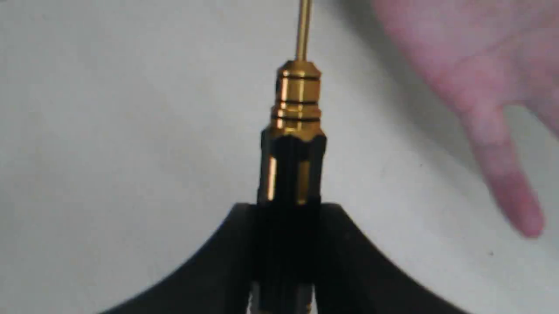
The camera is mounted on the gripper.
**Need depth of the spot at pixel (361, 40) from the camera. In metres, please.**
Approx. 0.300 m

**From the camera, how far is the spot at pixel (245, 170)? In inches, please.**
Approx. 11.6 in

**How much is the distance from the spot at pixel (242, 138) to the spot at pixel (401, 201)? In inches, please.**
Approx. 4.9 in

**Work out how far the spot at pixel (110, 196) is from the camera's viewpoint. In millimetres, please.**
Approx. 315 mm

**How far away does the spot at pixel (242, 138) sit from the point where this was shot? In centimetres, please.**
Approx. 30.3 cm

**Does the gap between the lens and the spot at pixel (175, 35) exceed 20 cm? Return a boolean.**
True

